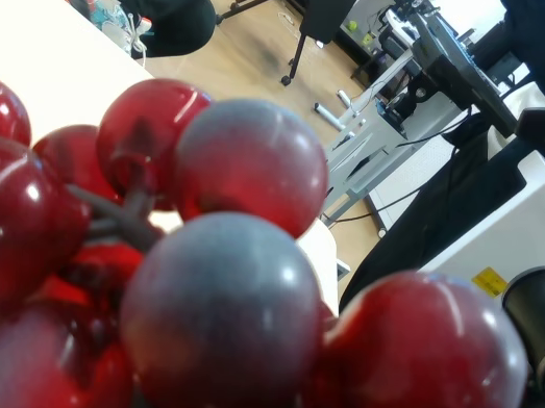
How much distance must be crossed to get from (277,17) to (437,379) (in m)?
4.381

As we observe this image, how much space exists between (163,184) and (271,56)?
3741mm

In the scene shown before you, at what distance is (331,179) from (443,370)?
1045 mm

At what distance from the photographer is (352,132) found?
1.116 m

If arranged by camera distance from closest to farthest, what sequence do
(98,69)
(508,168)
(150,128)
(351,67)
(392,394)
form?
(392,394), (150,128), (98,69), (508,168), (351,67)

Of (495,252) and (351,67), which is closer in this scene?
(495,252)

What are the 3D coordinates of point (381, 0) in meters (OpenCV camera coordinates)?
(0.779, -1.454, 4.561)

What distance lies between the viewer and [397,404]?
0.228 feet

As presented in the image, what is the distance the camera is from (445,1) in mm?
3945

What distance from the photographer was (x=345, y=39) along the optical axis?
4.758 meters

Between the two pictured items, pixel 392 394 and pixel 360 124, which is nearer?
pixel 392 394

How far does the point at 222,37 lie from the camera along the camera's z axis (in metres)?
3.315

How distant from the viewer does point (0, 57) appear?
0.513m

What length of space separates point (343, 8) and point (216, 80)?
3.202ft

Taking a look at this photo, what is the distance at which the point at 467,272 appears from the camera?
0.900 m

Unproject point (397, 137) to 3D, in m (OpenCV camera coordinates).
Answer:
(0.207, -0.110, 1.057)

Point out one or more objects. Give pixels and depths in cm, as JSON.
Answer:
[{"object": "grapes", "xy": [209, 313], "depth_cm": 7.5}]

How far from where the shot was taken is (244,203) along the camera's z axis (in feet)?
0.316
